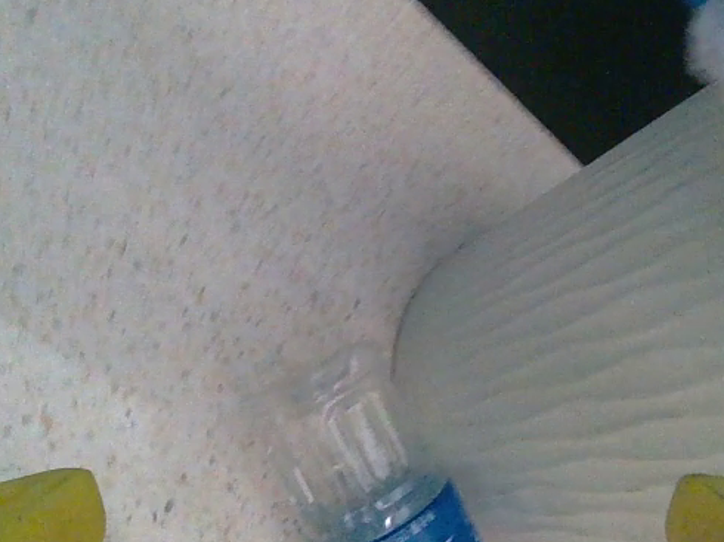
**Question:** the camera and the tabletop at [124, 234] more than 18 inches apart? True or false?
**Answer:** false

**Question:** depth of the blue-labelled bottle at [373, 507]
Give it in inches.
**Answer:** 8.8 inches

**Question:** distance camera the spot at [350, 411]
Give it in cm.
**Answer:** 22.4 centimeters

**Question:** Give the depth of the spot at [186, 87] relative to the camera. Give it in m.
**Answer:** 0.309 meters

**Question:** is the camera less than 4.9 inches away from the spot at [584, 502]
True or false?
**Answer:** false

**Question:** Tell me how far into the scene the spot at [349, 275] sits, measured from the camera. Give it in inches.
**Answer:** 12.8 inches

